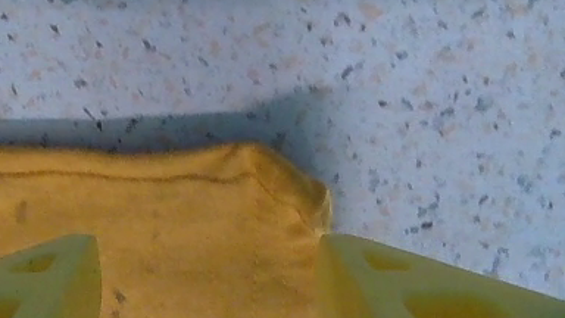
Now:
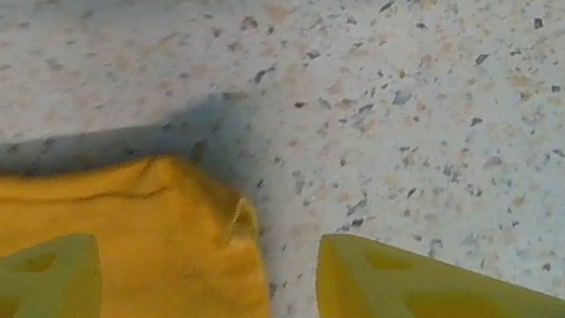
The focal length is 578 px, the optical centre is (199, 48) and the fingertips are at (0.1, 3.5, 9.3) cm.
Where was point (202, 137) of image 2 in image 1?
[283, 128]
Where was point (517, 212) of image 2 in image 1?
out of view
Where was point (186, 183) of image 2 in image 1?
[271, 170]
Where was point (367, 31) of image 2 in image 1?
[456, 36]
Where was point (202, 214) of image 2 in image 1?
[285, 202]
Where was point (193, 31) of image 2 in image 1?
[287, 23]
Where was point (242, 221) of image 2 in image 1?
[325, 212]
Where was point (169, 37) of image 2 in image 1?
[263, 27]
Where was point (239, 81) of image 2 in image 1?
[325, 76]
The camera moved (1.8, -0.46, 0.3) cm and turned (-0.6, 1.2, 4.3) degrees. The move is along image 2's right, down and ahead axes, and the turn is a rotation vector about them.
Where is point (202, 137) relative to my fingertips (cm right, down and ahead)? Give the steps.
Match in image 1: (283, 128)
Lens distortion: small
Without the rotation = (283, 128) rotated by (0.6, -1.2, -4.3) degrees = (276, 116)
Parallax in x = 276 - 202 = 74 px
Pixels from centre = 276 - 199 = 77 px
Depth = (focal length * move right - pixels from centre * move ahead) / parallax = (578 * 1.8 - 77 * 0.3) / 74 = (1040.4 - 23.1) / 74 = 1017.3 / 74 = 13.7 cm
Right of the camera = (x - centre x) * depth / focal length = (202 - 199) * 13.7 / 578 = 0.1 cm
Down from the camera = (y - centre y) * depth / focal length = (137 - 48) * 13.7 / 578 = 2.1 cm
From the fingertips = (right, down, depth) - fingertips = (0.1, 2.1, 13.7) - (0.1, 3.5, 9.3) = (0.0, -1.4, 4.4) cm
Between the fingers? no
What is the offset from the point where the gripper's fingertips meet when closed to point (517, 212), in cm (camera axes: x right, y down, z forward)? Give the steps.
Match in image 1: out of view, so can't triangulate
Depth ≈ 14.2 cm
Right of the camera = (x - centre x) * depth / focal length = (517 - 199) * 14.2 / 578 = 7.8 cm
Down from the camera = (y - centre y) * depth / focal length = (212 - 48) * 14.2 / 578 = 4.0 cm
From the fingertips = (right, down, depth) - fingertips = (7.8, 4.0, 14.2) - (0.1, 3.5, 9.3) = (7.7, 0.5, 4.9) cm
Between the fingers? no
